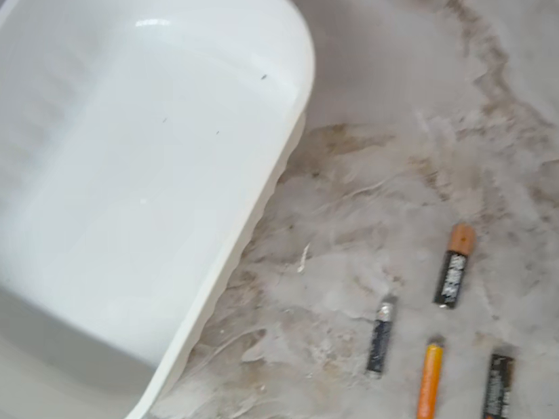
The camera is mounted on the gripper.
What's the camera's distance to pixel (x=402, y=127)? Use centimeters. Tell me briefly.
Along the camera's viewing axis, pixel (x=402, y=127) is 29.5 cm out.

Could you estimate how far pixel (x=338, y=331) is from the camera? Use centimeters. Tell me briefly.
Looking through the camera, pixel (x=338, y=331) is about 27.3 cm away.

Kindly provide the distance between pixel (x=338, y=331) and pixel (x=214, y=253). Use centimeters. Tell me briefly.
A string stretched from pixel (x=338, y=331) to pixel (x=214, y=253) would measure 8.8 cm.

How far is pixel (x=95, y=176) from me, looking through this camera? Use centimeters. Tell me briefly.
Relative to the camera, pixel (x=95, y=176) sits at a depth of 31.8 cm.

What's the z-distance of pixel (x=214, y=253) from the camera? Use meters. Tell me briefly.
Pixel (x=214, y=253) is at a depth of 0.292 m.

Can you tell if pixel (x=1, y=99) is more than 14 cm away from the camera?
yep

